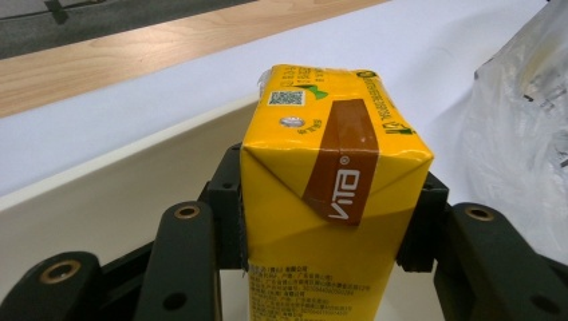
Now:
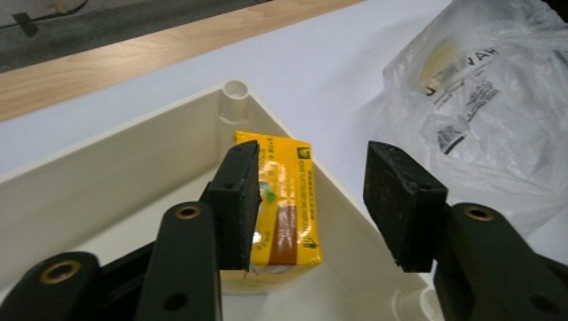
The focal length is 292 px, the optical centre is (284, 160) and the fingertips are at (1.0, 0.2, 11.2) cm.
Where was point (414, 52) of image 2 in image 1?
[526, 49]
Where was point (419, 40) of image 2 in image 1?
[531, 33]
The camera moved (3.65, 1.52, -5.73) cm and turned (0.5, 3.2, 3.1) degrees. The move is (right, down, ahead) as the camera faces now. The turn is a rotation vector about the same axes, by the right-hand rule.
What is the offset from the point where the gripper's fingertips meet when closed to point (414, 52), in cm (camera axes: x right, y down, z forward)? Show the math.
Same point in image 1: (526, 49)
Lens distortion: small
Without the rotation = (526, 49) rotated by (-0.5, -3.2, -3.1) degrees = (493, 45)
Disparity in x = 493 - 414 = 79 px
Pixels from centre = 493 - 284 = 209 px
Depth = (focal length × move right - pixels from centre × move ahead) / disparity = (292 × 3.65 - 209 × (-5.73)) / 79 = (1065.8 - (-1197.57)) / 79 = 2263.37 / 79 = 28.7 cm
Right of the camera = (x - centre x) × depth / focal length = (414 - 284) × 28.7 / 292 = 12.8 cm
Down from the camera = (y - centre y) × depth / focal length = (52 - 160) × 28.7 / 292 = -10.6 cm
From the fingertips = (right, down, depth) - fingertips = (12.8, -10.6, 28.7) - (1.0, 0.2, 11.2) = (11.8, -10.8, 17.5) cm
Would closing now pinch that exact spot? no
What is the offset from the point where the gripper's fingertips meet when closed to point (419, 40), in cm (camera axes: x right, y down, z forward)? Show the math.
Same point in image 1: (531, 33)
Lens distortion: small
Without the rotation = (531, 33) rotated by (-0.5, -3.2, -3.1) degrees = (497, 29)
Disparity in x = 497 - 419 = 78 px
Pixels from centre = 497 - 284 = 213 px
Depth = (focal length × move right - pixels from centre × move ahead) / disparity = (292 × 3.65 - 213 × (-5.73)) / 78 = (1065.8 - (-1220.49)) / 78 = 2286.29 / 78 = 29.3 cm
Right of the camera ≈ 13.8 cm
Down from the camera ≈ -12.2 cm
From the fingertips = (right, down, depth) - fingertips = (13.8, -12.2, 29.3) - (1.0, 0.2, 11.2) = (12.8, -12.4, 18.1) cm
Would closing now pinch that exact spot? no
